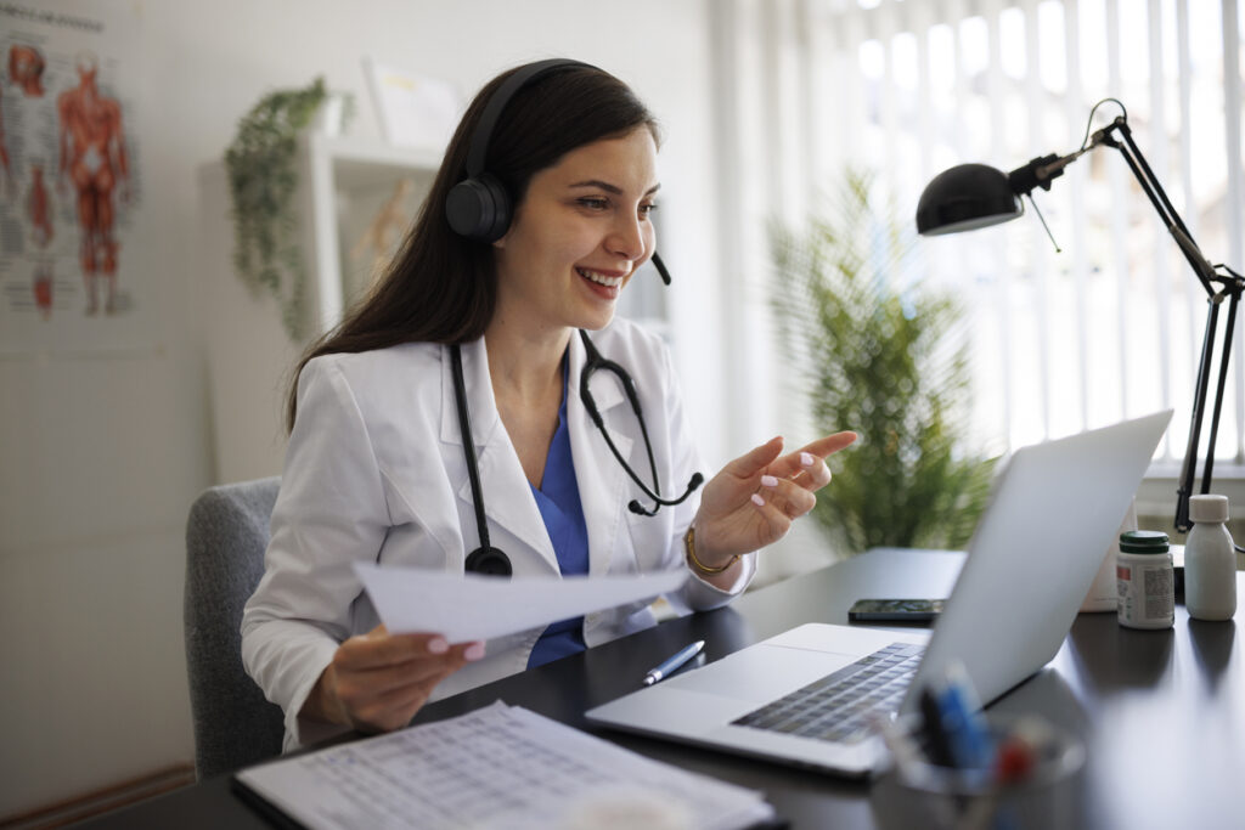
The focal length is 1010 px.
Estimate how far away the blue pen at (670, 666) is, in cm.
106.0
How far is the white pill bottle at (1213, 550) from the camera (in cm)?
116.8
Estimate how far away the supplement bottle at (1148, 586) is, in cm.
114.6
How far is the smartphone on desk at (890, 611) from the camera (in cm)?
123.2
